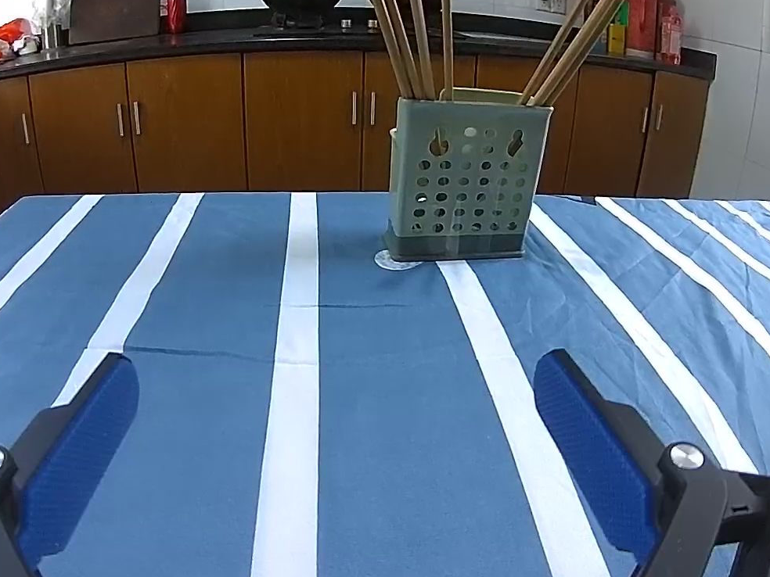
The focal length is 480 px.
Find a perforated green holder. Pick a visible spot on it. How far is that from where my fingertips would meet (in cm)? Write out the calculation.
Where the fingertips would meet: pixel (337, 350), depth ≈ 13.1 cm
Perforated green holder: pixel (467, 157), depth ≈ 39.0 cm
Forward = object depth - fingertip depth = 39.0 - 13.1 = 25.9 cm
Right of the fingertips ≈ 10.8 cm
Down from the fingertips ≈ -9.2 cm
Distance = sqrt(forward^2 + right^2 + down^2) = sqrt(25.9^2 + 10.8^2 + (-9.2)^2) = 29.5 cm
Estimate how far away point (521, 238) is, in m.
0.433
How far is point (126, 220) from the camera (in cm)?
49.0
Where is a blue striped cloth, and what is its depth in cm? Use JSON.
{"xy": [337, 510], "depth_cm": 20.1}
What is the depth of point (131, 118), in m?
1.460
